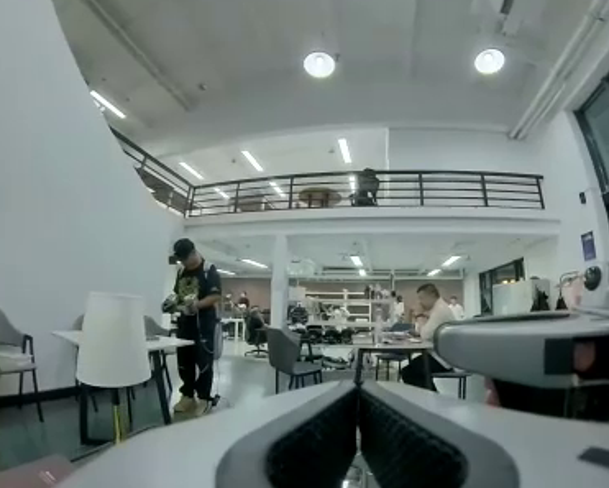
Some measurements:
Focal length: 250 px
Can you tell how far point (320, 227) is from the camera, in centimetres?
449.5 cm.
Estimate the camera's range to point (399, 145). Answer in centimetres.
496.1 cm.
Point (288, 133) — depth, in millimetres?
5528 mm.
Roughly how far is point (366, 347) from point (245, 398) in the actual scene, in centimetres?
170.0 cm.
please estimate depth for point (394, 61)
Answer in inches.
168.8 in.
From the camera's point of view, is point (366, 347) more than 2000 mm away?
No.
